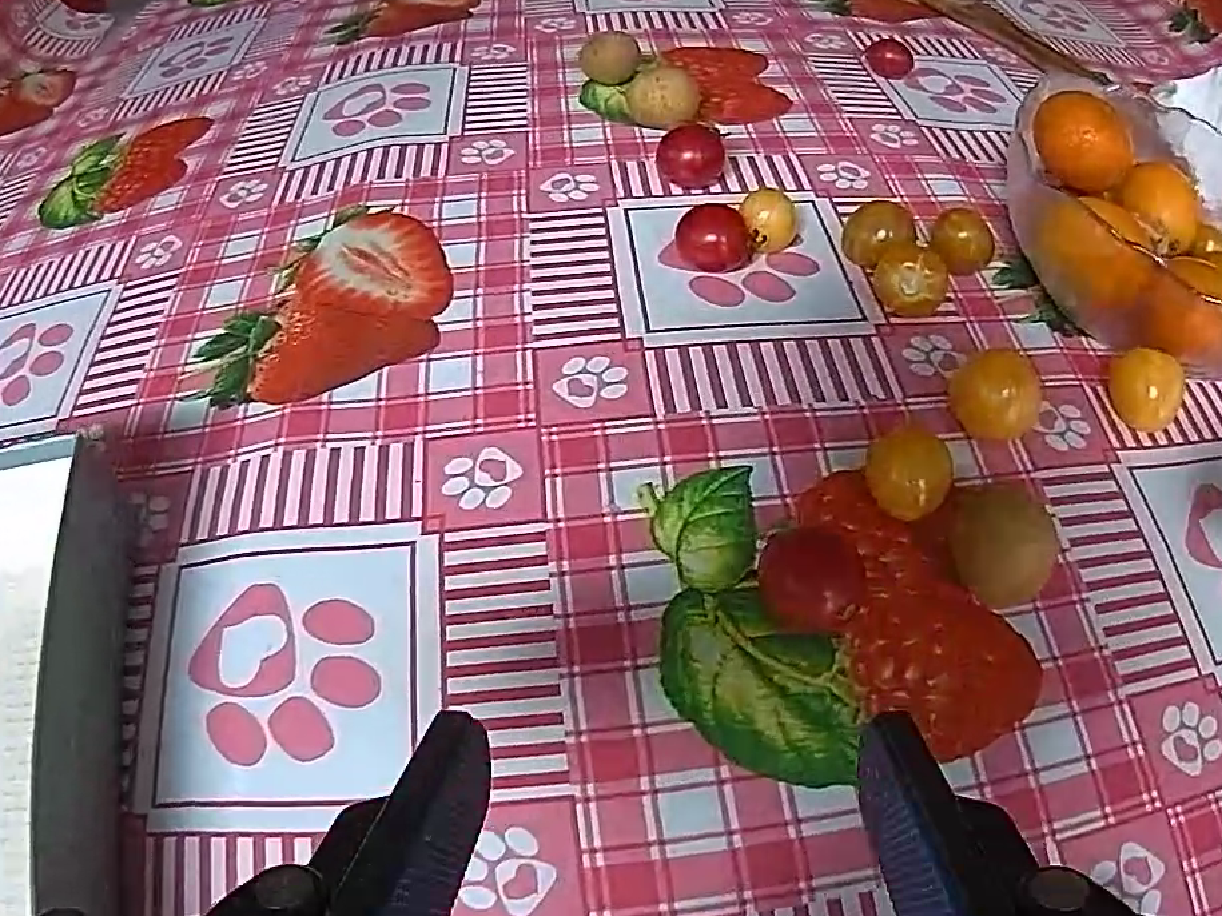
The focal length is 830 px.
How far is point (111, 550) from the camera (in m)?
0.16
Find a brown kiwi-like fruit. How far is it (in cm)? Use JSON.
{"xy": [1000, 545], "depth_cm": 16.8}
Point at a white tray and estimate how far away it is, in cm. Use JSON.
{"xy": [58, 641], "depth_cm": 13.4}
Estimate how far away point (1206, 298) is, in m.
0.18
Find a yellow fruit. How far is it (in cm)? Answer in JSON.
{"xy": [911, 469], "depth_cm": 18.4}
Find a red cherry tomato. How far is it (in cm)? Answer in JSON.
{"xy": [807, 572], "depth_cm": 16.7}
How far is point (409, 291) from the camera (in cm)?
23.5
